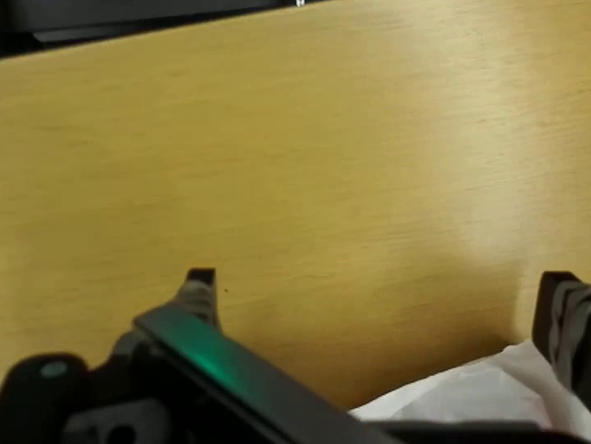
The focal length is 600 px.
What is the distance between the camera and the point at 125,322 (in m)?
0.363

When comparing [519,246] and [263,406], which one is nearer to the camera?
[263,406]

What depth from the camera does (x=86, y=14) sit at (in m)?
0.455

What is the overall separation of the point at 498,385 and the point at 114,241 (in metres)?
0.247

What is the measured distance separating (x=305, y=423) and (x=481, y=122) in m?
0.307

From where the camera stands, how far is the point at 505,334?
1.297 feet

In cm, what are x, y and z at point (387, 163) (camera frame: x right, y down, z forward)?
(5.5, -3.5, 35.9)

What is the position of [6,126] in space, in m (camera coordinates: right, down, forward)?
(-0.163, -0.054, 0.328)

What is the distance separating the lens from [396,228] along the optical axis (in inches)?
14.52

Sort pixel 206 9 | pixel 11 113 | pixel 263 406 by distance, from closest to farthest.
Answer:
pixel 263 406
pixel 11 113
pixel 206 9

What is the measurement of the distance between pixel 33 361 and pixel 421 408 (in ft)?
1.021

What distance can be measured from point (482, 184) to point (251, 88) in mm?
151

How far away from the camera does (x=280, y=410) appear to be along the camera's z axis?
0.088 m

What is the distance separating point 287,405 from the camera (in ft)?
0.293

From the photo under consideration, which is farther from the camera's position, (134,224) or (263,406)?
(134,224)

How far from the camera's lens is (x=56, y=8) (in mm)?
451

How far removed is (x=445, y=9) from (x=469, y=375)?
21.9 cm

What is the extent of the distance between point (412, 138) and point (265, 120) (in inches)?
3.45

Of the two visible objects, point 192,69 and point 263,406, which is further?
point 192,69

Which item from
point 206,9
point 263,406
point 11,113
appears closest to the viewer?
point 263,406

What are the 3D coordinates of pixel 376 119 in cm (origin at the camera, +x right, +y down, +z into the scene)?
(4.7, -6.0, 35.2)

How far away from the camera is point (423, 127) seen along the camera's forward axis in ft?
1.169

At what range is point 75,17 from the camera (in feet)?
1.492
